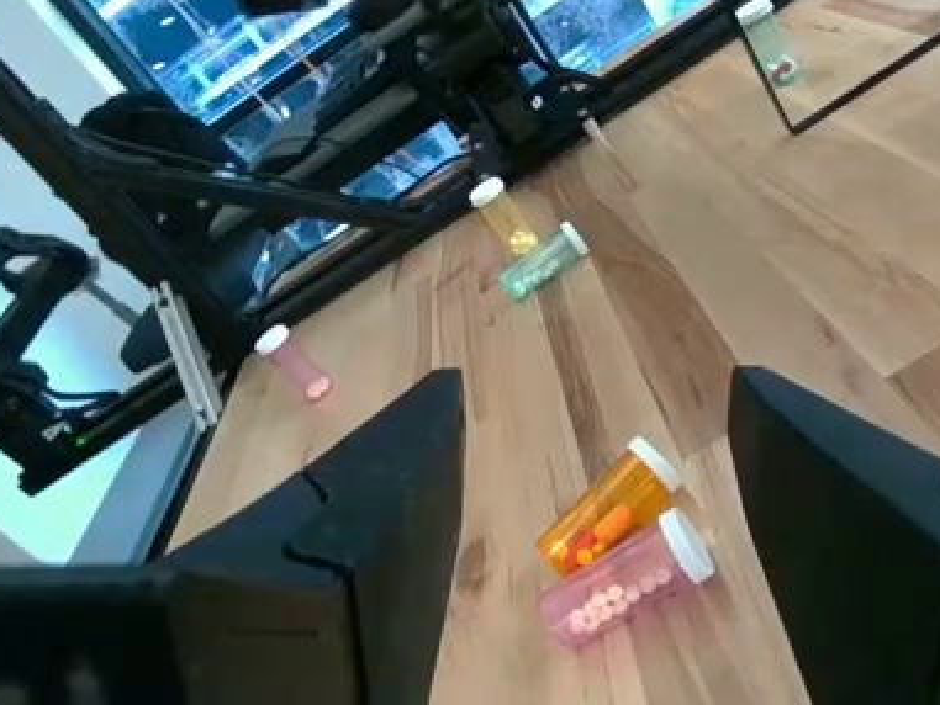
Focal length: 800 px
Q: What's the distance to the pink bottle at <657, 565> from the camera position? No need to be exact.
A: About 30 cm from the camera.
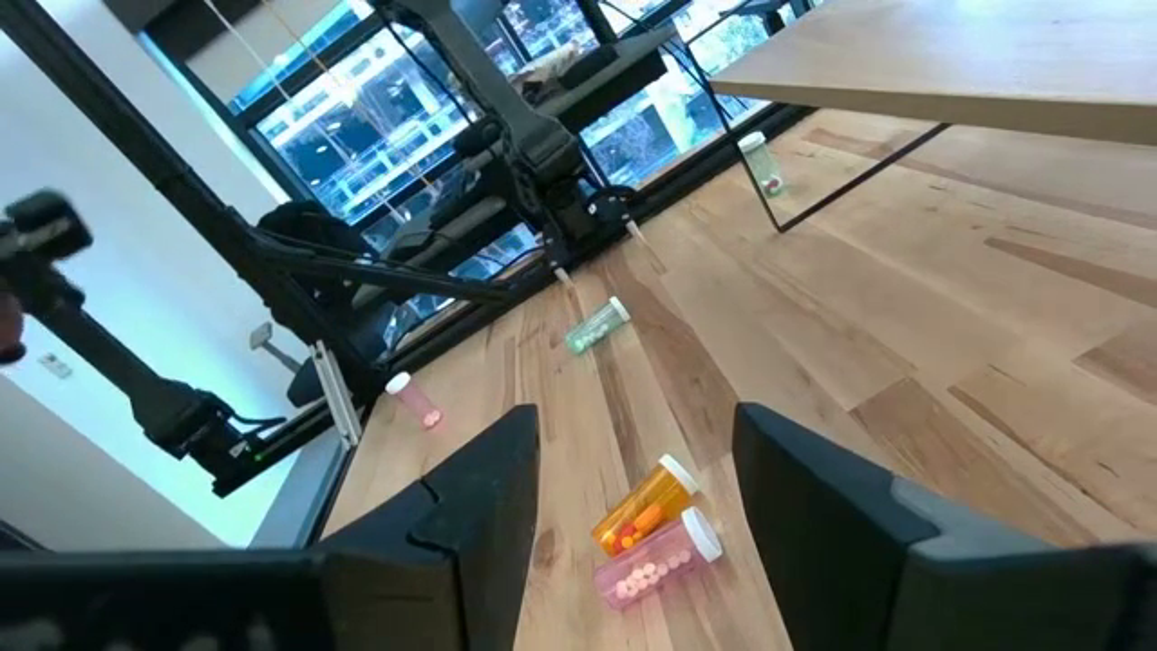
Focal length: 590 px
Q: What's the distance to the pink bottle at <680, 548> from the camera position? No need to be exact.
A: About 30 cm from the camera.
